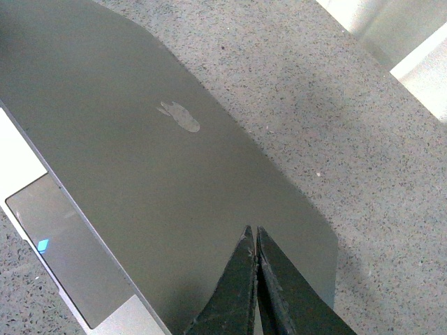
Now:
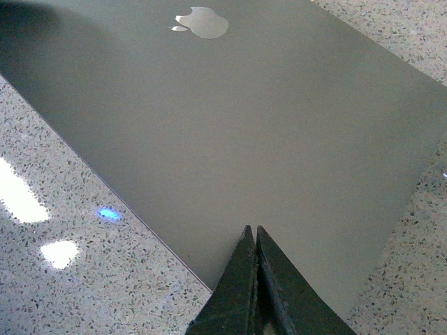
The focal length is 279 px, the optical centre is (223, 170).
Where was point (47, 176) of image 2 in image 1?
out of view
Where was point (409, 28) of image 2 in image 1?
[316, 169]
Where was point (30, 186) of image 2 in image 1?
out of view
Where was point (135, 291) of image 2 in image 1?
out of view
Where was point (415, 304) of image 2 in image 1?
out of view
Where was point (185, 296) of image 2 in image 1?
out of view
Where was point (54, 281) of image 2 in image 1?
out of view
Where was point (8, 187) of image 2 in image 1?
out of view
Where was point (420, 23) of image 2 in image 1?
[323, 168]
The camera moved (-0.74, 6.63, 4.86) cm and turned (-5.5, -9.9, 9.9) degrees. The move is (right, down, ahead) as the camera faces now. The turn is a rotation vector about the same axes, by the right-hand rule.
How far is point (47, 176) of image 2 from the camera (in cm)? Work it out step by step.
In image 1: out of view, so can't triangulate
Depth ≈ 21.6 cm
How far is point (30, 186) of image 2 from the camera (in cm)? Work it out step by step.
In image 1: out of view, so can't triangulate
Depth ≈ 21.6 cm
